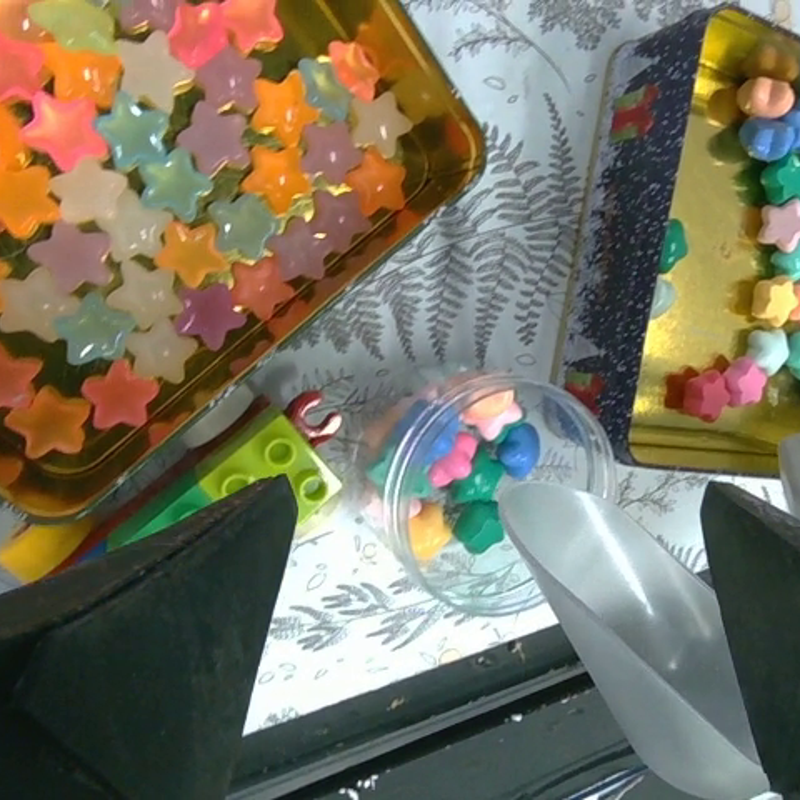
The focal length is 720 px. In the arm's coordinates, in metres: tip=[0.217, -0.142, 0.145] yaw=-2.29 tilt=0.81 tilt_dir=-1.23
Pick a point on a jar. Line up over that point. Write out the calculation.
Jar: pixel (480, 432)
Going straight down, the gripper lands at: (329, 397)
Gap right in the image ≈ 0.045 m
Gap up in the image ≈ -0.010 m
Image right, in the arm's axes = (cos(yaw), sin(yaw)) = (cos(-2.29), sin(-2.29)) = (-0.659, -0.752)
Image up, in the arm's axes = (-sin(yaw), cos(yaw)) = (0.752, -0.659)
Move = gap right · image right + gap up · image up = 0.045 · (-0.659, -0.752) + (-0.010) · (0.752, -0.659) = (-0.037, -0.027) m
New position = tip + move = (0.217, -0.142) + (-0.037, -0.027) = (0.180, -0.169) m
Length of the move = √((-0.037)² + (-0.027)²) = 0.046 m
Already lined up (within 0.02 m)? 0.046 ≥ 0.02, so no
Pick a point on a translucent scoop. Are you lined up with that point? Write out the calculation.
Translucent scoop: pixel (632, 607)
Going straight down, the gripper lands at: (329, 397)
Gap right in the image ≈ 0.064 m
Gap up in the image ≈ -0.053 m
Image right, in the arm's axes = (cos(yaw), sin(yaw)) = (cos(-2.29), sin(-2.29)) = (-0.659, -0.752)
Image up, in the arm's axes = (-sin(yaw), cos(yaw)) = (0.752, -0.659)
Move = gap right · image right + gap up · image up = 0.064 · (-0.659, -0.752) + (-0.053) · (0.752, -0.659) = (-0.082, -0.013) m
New position = tip + move = (0.217, -0.142) + (-0.082, -0.013) = (0.135, -0.155) m
Length of the move = √((-0.082)² + (-0.013)²) = 0.083 m
Lined up (within 0.02 m)? 0.083 ≥ 0.02, so no
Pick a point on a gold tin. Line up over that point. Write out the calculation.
Gold tin: pixel (54, 484)
Going straight down, the gripper lands at: (329, 397)
Gap right in the image ≈ -0.090 m
Gap up in the image ≈ -0.018 m
Image right, in the arm's axes = (cos(yaw), sin(yaw)) = (cos(-2.29), sin(-2.29)) = (-0.659, -0.752)
Image up, in the arm's axes = (-sin(yaw), cos(yaw)) = (0.752, -0.659)
Move = gap right · image right + gap up · image up = -0.090 · (-0.659, -0.752) + (-0.018) · (0.752, -0.659) = (0.046, 0.080) m
New position = tip + move = (0.217, -0.142) + (0.046, 0.080) = (0.263, -0.062) m
Length of the move = √(0.046² + 0.080²) = 0.092 m
Already lined up (within 0.02 m)? 0.092 ≥ 0.02, so no
